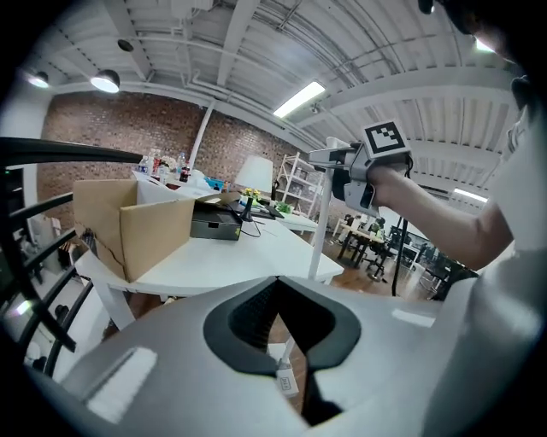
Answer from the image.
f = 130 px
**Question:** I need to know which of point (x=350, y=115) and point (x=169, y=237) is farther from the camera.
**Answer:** point (x=350, y=115)

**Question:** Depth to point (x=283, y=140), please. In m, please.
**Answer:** about 3.2 m

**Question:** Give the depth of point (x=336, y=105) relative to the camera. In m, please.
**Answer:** about 1.6 m

